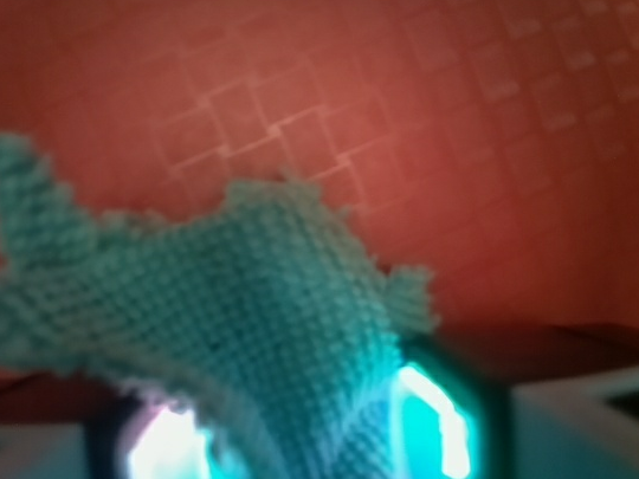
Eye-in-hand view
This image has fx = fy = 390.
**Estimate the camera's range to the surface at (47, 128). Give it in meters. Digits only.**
0.060

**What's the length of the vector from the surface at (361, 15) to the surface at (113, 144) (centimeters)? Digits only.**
4.6

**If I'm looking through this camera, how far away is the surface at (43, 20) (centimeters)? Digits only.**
5.9

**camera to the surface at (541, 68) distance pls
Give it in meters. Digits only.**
0.068

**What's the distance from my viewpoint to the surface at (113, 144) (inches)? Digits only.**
2.4

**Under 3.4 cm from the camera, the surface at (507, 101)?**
no

